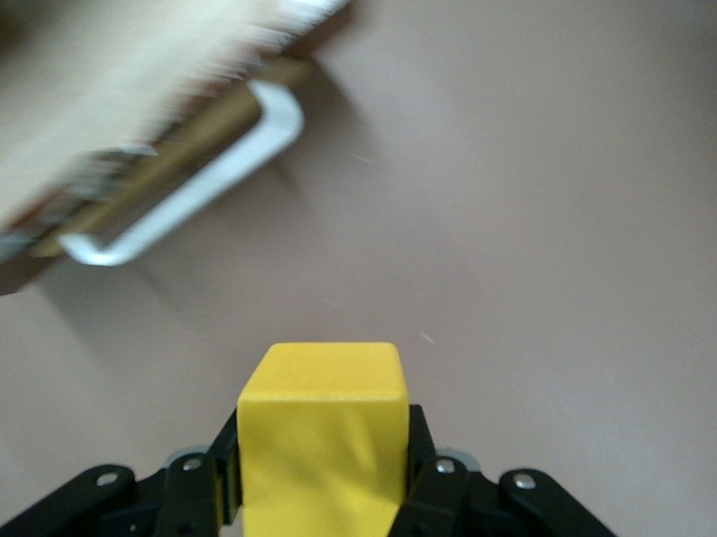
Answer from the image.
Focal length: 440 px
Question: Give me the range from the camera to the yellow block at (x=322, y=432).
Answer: around 5.3in

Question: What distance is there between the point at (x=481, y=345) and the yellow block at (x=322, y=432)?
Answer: around 12.9in

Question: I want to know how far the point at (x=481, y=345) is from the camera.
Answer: around 17.0in

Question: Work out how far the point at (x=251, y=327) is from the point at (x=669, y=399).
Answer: around 16.9in

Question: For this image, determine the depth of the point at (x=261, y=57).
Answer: around 10.0in

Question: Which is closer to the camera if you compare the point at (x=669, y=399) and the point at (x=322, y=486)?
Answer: the point at (x=322, y=486)

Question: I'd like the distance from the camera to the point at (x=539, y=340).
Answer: around 17.0in

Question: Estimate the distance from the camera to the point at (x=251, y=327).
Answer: around 17.0in

